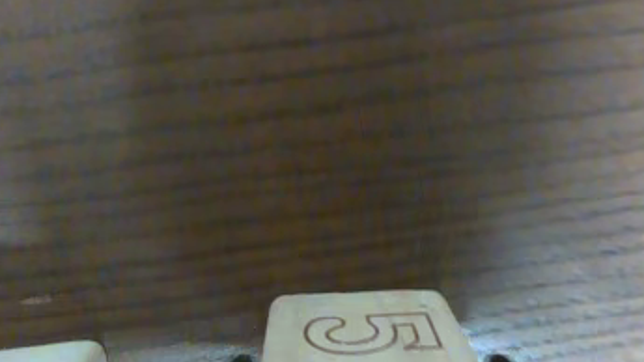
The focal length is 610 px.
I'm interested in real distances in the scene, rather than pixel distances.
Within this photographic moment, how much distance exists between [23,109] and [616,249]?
10.2cm

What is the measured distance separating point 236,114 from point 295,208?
1.8cm

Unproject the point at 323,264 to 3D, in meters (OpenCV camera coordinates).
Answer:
(0.000, 0.014, 0.104)

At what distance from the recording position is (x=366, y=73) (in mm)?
98

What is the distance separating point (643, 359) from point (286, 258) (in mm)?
69

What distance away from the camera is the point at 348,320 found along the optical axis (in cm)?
9.3

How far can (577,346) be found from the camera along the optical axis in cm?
10.9

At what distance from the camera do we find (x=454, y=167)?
10.1 centimetres

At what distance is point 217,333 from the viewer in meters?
0.106

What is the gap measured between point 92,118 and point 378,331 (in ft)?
0.183

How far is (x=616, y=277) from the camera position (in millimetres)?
106

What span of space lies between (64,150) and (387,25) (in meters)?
0.055

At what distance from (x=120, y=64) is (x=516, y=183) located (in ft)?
0.222

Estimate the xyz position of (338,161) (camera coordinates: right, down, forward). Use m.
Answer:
(0.003, -0.003, 0.101)

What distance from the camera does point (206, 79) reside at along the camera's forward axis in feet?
0.320

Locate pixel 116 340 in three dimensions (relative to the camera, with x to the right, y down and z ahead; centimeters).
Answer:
(-3.5, 2.7, 10.6)

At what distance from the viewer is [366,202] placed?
0.336 feet

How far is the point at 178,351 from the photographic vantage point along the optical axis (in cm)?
10.7
